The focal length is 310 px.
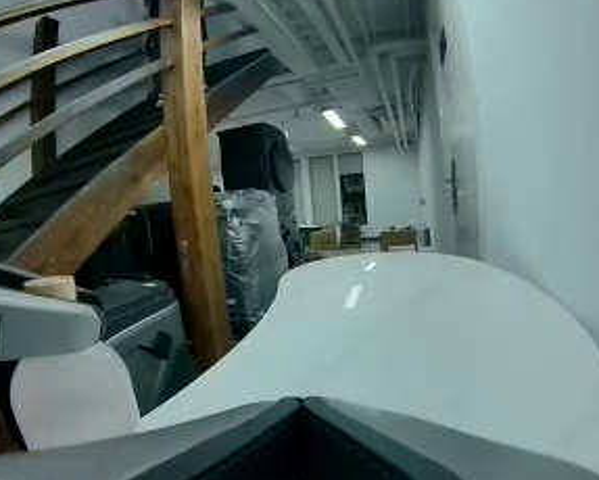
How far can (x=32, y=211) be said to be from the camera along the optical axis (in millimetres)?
1290

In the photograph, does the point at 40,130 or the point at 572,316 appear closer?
the point at 572,316

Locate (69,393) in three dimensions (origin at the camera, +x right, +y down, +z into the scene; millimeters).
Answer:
(-119, 79, 134)

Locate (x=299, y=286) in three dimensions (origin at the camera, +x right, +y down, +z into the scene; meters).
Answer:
(0.000, 0.117, 0.780)

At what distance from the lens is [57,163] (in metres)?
1.75

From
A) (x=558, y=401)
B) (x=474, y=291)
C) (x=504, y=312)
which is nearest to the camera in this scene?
(x=558, y=401)

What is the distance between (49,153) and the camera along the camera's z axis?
1.83 m

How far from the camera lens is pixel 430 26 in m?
1.69

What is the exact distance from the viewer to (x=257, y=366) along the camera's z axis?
40.7 centimetres

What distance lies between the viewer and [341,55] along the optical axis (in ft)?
8.31

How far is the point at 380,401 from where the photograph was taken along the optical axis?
0.30 m

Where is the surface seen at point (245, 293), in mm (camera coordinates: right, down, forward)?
(-320, 312, 1831)

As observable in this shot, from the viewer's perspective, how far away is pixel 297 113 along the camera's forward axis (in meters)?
3.26

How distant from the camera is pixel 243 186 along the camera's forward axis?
2.62 metres

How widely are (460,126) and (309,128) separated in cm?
226.1

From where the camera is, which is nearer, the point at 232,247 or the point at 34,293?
the point at 34,293

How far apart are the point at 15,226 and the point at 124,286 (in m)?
0.58

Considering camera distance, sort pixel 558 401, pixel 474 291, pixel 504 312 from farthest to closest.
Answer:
1. pixel 474 291
2. pixel 504 312
3. pixel 558 401

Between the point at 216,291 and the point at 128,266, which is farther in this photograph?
the point at 128,266

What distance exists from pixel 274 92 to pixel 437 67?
71.42 inches

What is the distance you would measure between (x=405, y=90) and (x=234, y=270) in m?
2.54

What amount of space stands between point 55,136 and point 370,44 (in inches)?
97.72

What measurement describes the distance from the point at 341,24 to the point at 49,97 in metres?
2.12
